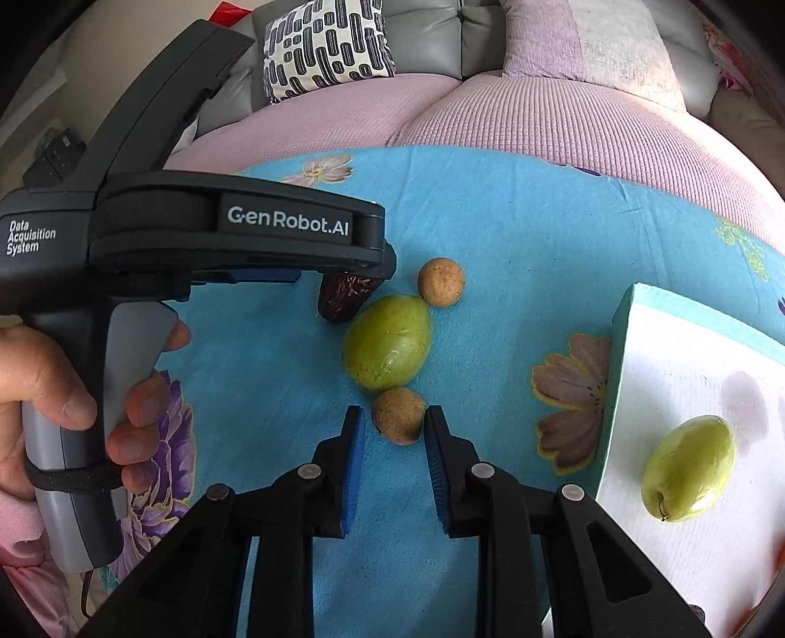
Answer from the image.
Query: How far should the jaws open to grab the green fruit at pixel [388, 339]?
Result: 39 millimetres
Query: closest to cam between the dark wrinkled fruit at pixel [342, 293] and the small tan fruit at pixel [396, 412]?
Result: the small tan fruit
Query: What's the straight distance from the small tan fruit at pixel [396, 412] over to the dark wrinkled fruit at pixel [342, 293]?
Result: 75 millimetres
